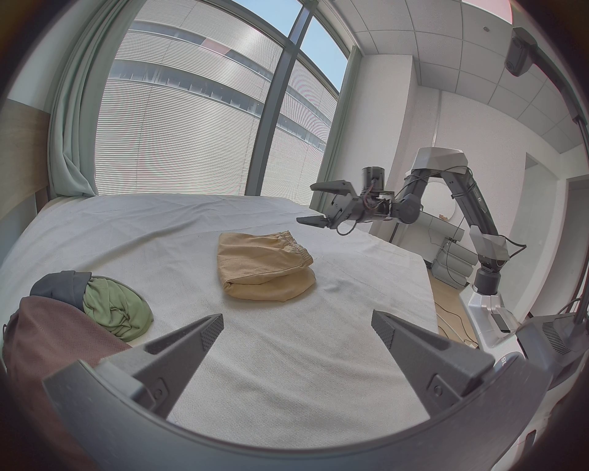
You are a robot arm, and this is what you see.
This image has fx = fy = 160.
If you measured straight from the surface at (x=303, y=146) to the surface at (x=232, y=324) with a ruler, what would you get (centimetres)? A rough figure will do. 193cm
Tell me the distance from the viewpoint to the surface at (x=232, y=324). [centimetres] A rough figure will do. 24cm
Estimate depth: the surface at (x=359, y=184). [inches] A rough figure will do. 76in
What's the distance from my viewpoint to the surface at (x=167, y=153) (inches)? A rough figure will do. 33in
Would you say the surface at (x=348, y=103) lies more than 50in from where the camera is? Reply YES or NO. YES
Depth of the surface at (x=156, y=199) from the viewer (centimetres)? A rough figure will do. 69cm
